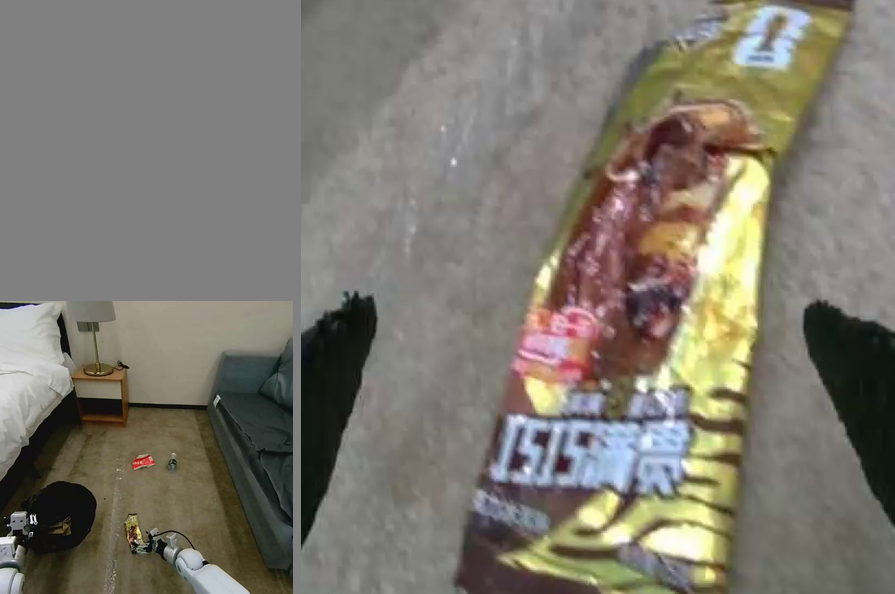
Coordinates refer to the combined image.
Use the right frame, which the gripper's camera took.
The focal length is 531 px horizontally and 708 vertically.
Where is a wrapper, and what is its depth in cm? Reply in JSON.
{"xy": [647, 340], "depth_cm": 15.9}
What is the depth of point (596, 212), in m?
0.180
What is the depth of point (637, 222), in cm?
17.2
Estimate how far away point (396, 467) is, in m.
0.178
